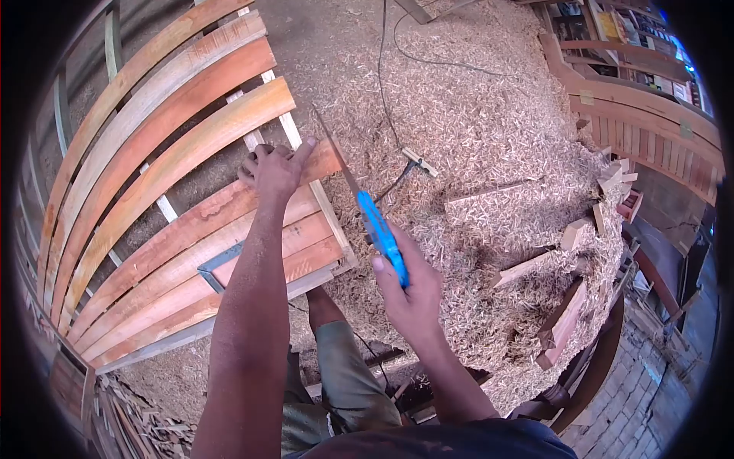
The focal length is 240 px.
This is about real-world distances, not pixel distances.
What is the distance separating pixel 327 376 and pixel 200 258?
0.432 metres

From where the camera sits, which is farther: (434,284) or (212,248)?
(212,248)

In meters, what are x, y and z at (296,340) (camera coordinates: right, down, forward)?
(-0.411, 0.558, 1.109)

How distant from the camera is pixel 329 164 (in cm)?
44.7

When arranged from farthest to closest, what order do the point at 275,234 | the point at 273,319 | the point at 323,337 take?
the point at 323,337 → the point at 275,234 → the point at 273,319

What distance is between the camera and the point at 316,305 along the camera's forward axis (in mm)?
725

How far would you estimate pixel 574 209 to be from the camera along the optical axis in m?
0.634

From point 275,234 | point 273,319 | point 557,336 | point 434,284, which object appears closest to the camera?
point 273,319

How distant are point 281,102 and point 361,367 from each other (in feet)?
1.994

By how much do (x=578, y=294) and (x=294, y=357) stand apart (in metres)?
0.891

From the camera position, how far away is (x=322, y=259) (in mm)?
603

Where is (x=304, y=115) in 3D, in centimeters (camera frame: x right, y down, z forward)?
(-24.2, -41.9, 71.7)

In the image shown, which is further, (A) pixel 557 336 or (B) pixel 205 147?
(A) pixel 557 336

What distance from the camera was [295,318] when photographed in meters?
1.099

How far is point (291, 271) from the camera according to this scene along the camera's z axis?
58.7 cm

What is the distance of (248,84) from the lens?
336 mm

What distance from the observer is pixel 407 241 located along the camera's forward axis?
277 millimetres

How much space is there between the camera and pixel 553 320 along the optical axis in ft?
1.346

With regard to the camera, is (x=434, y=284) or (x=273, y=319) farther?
(x=434, y=284)

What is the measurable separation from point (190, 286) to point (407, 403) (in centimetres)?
87.9

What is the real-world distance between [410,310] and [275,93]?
41.7 cm

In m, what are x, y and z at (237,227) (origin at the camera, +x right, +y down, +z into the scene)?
(-0.311, -0.019, 0.470)

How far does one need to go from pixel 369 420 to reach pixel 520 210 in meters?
0.711
